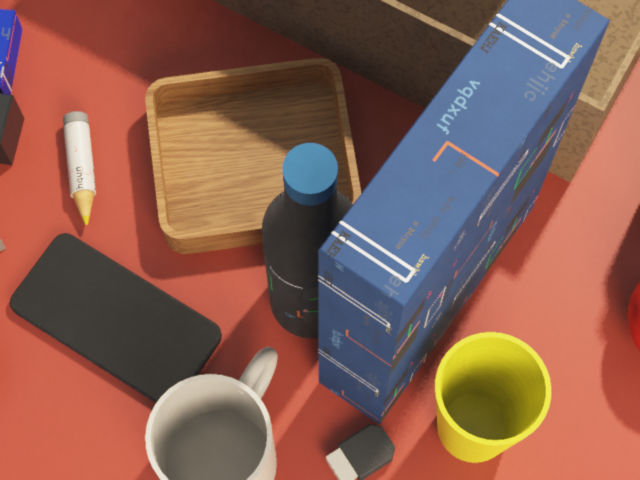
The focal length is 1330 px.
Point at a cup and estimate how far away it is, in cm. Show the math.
Location: (489, 395)
Edge pixels: (489, 332), (496, 454)
Span in the image = sqrt((496 - 489)^2 + (454 - 332)^2) = 122 px
Physical span: about 7.7 cm
Depth = focal length * physical span / span in the image = 1330 * 7.7 / 122 = 83.9 cm
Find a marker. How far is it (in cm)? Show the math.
Location: (79, 161)
Edge pixels: (74, 111), (86, 224)
Span in the image = sqrt((86 - 74)^2 + (224 - 111)^2) = 114 px
Physical span: about 8.6 cm
Depth = focal length * physical span / span in the image = 1330 * 8.6 / 114 = 100.3 cm
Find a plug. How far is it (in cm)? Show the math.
Location: (362, 454)
Edge pixels: (334, 472), (388, 437)
Span in the image = sqrt((388 - 334)^2 + (472 - 437)^2) = 64 px
Physical span: about 4.3 cm
Depth = focal length * physical span / span in the image = 1330 * 4.3 / 64 = 89.4 cm
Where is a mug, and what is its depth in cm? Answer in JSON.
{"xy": [215, 427], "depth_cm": 90.3}
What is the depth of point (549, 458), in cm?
90.0
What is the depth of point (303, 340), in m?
0.928
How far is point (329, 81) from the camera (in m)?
0.986
